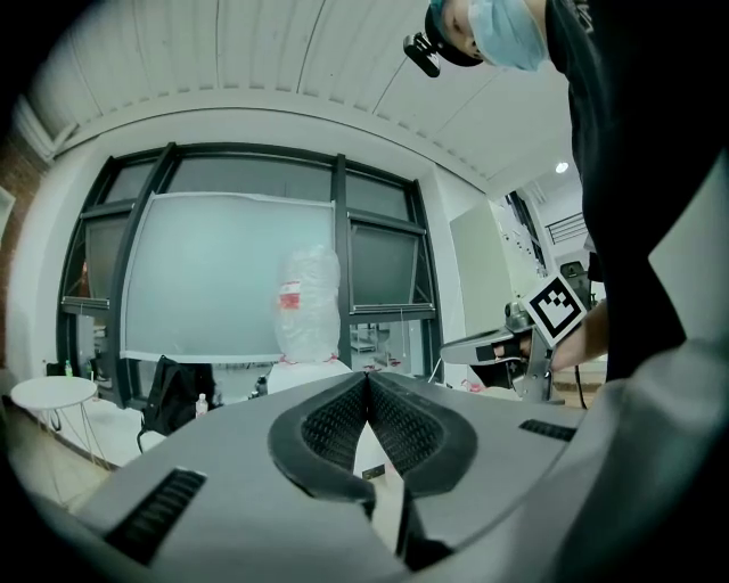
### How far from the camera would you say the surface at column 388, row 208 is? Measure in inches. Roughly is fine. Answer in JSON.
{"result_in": 72}

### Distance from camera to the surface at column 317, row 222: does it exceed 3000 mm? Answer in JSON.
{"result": false}

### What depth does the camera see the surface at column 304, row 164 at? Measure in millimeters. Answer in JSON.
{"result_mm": 1477}

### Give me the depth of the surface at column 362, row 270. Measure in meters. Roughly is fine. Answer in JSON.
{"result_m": 1.51}

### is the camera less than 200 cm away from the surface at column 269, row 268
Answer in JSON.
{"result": true}

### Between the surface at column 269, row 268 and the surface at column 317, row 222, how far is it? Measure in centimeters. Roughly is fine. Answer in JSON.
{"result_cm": 55}

